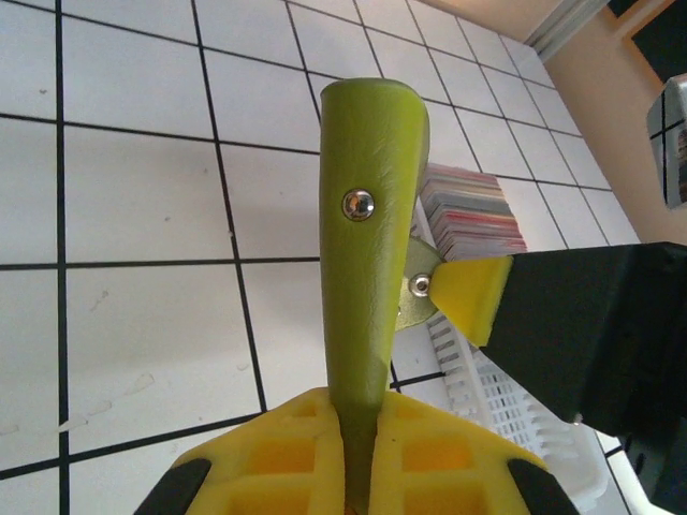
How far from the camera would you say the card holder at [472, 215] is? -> 336 millimetres
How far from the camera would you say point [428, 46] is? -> 552 millimetres
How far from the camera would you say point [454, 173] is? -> 351 millimetres
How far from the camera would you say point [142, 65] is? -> 316 millimetres
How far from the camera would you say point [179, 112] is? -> 314 millimetres
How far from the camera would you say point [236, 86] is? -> 354 millimetres
